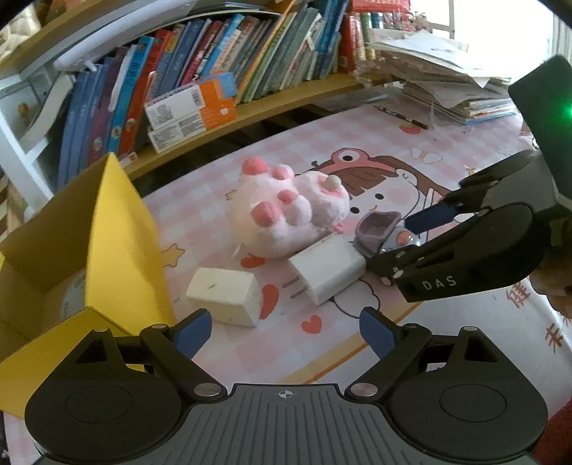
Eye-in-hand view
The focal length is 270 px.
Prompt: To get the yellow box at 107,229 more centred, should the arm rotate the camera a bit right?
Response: no

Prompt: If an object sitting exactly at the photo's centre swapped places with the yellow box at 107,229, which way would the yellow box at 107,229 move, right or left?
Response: right

